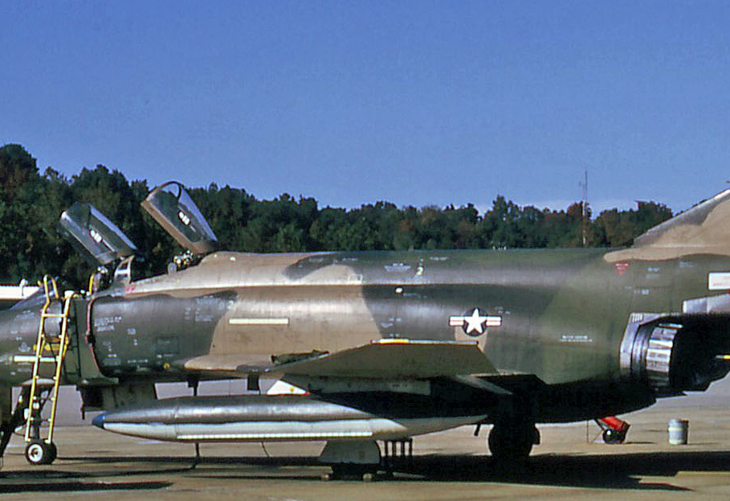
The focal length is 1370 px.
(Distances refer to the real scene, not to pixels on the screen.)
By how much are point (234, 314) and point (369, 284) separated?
2.03 m

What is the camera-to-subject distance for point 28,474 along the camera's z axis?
773 inches

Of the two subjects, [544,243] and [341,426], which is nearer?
[341,426]

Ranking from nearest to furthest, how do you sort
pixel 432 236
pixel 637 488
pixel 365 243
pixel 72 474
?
pixel 637 488 < pixel 72 474 < pixel 365 243 < pixel 432 236

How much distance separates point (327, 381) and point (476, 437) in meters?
9.38

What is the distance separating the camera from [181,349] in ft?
65.8

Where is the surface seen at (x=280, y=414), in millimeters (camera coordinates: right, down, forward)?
(-1078, 2102, 17693)

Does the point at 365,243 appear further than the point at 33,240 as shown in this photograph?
No

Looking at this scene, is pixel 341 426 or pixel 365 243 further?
pixel 365 243

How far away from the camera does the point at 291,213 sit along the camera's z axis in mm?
73872

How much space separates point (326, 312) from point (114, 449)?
757 cm

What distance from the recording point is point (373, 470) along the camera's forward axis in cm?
1833

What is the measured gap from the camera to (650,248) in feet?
60.3

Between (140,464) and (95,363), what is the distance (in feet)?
6.21

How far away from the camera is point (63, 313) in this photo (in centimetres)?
2098

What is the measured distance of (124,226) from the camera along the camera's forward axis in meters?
57.1

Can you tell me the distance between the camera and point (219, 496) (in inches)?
651

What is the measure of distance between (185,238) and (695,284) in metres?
7.91

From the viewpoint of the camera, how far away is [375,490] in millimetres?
16840

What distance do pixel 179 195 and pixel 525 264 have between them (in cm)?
590

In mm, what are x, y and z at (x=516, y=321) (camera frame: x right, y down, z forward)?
(2024, 943, 18247)

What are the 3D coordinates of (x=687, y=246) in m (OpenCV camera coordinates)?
(4.31, -0.06, 18.13)

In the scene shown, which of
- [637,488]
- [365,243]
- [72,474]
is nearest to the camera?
[637,488]
